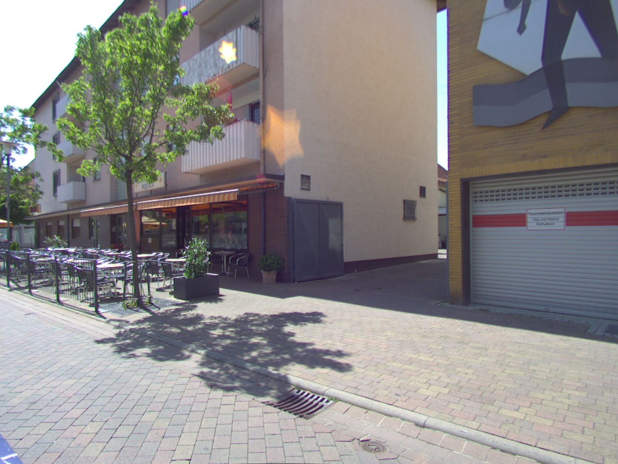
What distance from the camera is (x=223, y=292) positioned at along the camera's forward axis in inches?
381

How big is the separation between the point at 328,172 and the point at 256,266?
3.85m

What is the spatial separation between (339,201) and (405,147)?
5.18m

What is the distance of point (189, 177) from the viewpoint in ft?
49.4

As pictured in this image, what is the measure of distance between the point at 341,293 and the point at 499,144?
4623 millimetres

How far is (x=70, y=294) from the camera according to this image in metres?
9.41

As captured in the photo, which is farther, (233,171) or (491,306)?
(233,171)

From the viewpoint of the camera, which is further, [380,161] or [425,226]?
[425,226]

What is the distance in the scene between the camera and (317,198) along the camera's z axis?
12416 millimetres

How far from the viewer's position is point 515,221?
7474 mm

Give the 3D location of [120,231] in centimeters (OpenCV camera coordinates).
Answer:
(-1079, -6, 2138)

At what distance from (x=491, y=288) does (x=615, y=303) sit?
1.84m

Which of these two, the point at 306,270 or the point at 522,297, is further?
the point at 306,270

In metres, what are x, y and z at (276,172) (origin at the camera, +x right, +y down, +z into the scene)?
(-0.99, -1.74, 11.59)

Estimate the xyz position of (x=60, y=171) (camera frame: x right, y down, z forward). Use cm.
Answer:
(-1881, -448, 2793)

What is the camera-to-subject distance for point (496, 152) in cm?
744

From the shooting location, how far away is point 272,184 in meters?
11.7

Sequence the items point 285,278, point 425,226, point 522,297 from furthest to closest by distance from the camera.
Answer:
point 425,226, point 285,278, point 522,297

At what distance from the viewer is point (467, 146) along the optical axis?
25.4ft

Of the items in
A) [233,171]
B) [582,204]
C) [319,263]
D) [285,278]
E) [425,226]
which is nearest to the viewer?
[582,204]

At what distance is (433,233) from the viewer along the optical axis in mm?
18495

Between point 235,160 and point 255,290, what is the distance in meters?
4.15

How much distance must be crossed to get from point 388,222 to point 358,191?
228cm
